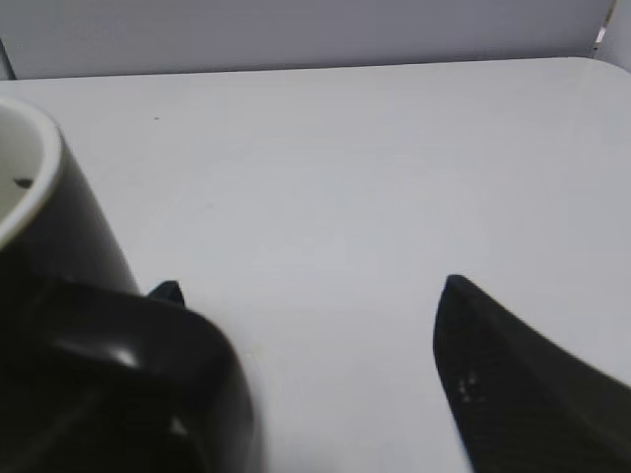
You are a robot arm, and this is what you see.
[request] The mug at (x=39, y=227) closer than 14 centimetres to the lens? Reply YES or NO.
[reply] YES
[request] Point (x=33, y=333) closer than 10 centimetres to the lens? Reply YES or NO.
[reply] YES
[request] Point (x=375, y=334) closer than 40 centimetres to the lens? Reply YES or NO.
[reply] YES
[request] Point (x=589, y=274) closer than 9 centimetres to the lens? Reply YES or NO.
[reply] NO
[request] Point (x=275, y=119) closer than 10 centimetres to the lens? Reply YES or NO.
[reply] NO
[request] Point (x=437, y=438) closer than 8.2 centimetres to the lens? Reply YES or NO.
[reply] NO
